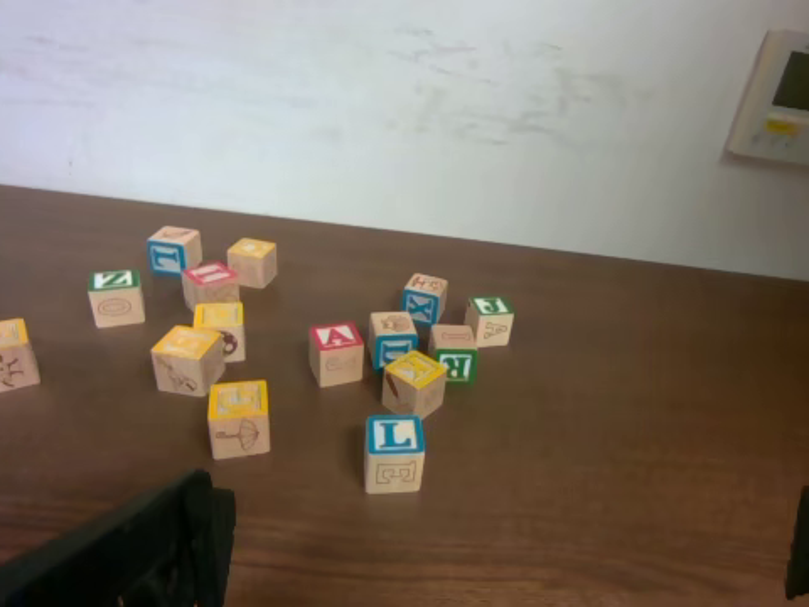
the blue-faced cube at x=425, y=289 fingertip range: 36.2 cm.
